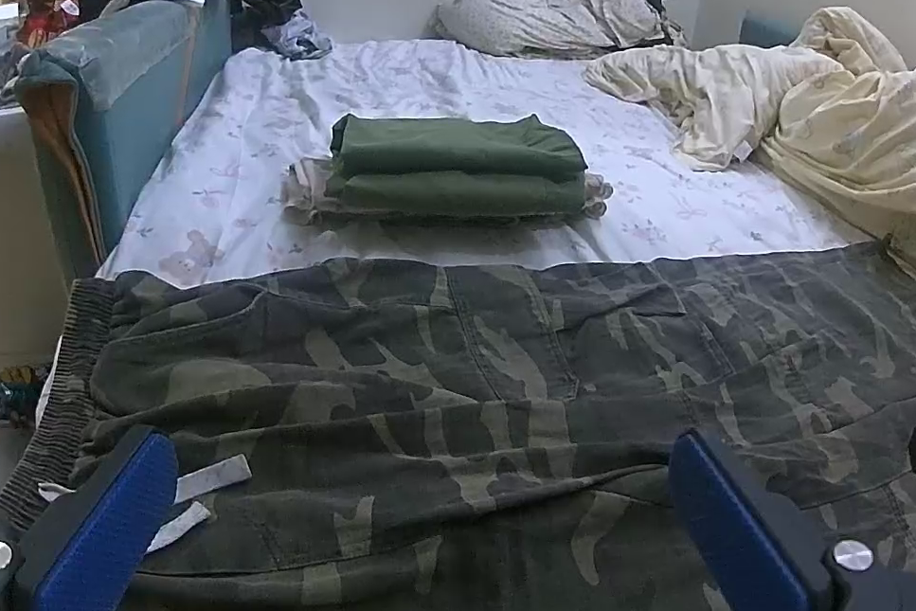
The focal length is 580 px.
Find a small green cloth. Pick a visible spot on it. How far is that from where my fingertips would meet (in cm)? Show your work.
Where the fingertips would meet: at (419, 417), depth ≈ 13.1 cm
Small green cloth: at (441, 192), depth ≈ 55.4 cm
Ahead = object depth - fingertip depth = 55.4 - 13.1 = 42.3 cm
Right of the fingertips ≈ 2.1 cm
Down from the fingertips ≈ -10.4 cm
Distance = √(ahead² + right² + down²) = √(42.3² + 2.1² + (-10.4)²) = 43.6 cm
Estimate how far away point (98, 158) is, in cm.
47.5
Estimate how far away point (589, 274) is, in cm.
55.4
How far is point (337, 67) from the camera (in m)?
1.240
